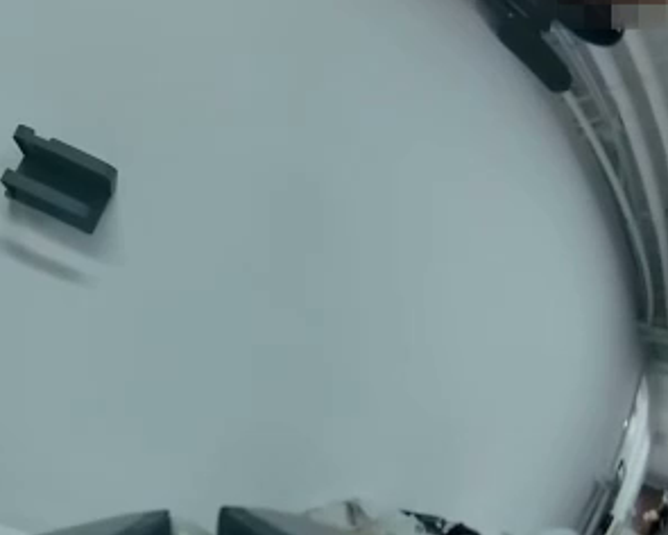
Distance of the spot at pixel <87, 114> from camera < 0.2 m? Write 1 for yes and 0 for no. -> 0
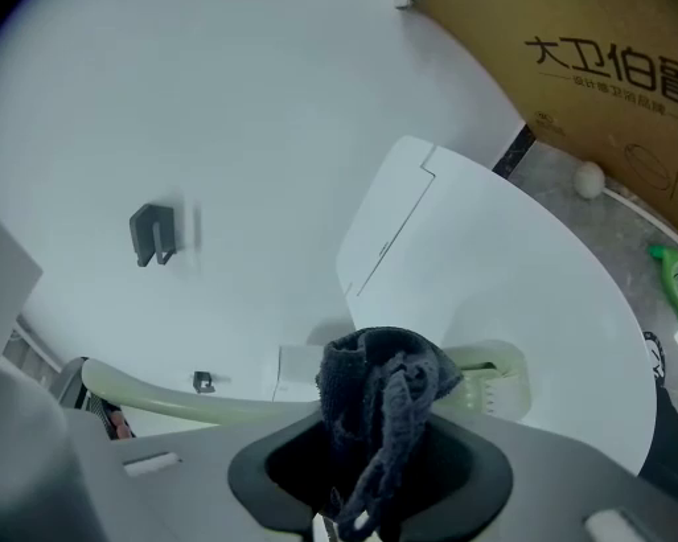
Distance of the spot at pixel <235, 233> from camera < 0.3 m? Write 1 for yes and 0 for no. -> 0
